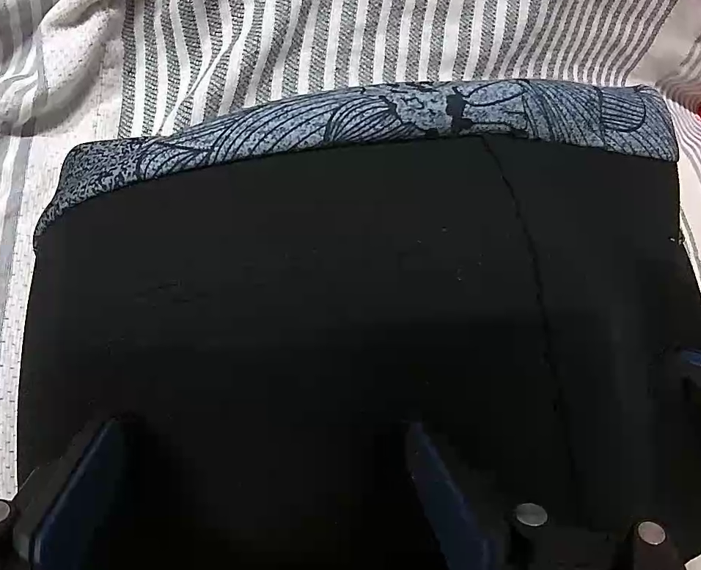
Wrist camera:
The depth of point (x=197, y=52) is 20.1 cm.
The camera sees point (x=138, y=155) at a depth of 12.0 cm.
The distance between the lens and point (x=116, y=364) is 10.2 cm.
Relative to the camera, point (x=560, y=290) sits at a depth of 11.3 cm.
